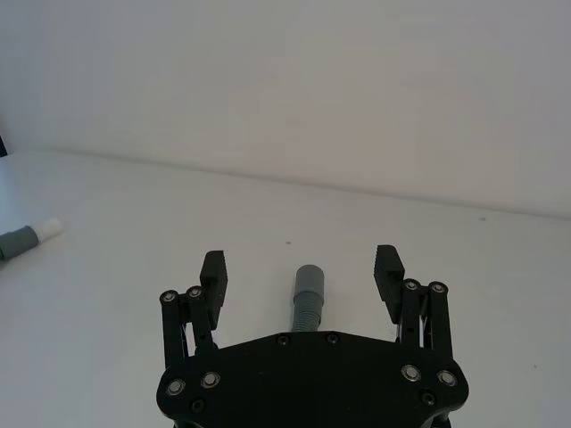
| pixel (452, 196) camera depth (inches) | 20.2 |
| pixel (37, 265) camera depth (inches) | 14.6 |
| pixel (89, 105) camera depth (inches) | 22.6 |
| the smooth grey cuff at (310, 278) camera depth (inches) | 13.1 |
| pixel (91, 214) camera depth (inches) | 18.1 |
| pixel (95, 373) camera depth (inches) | 10.3 |
